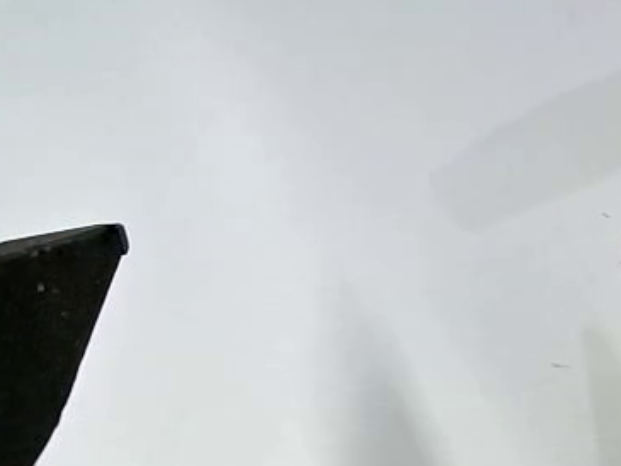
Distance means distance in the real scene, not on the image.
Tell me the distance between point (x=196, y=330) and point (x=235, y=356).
1.6 cm
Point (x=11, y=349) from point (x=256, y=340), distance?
7.3 cm
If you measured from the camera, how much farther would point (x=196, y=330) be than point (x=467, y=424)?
4.6 cm
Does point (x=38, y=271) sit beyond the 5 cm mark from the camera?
yes
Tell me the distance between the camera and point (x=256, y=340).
14.4 cm
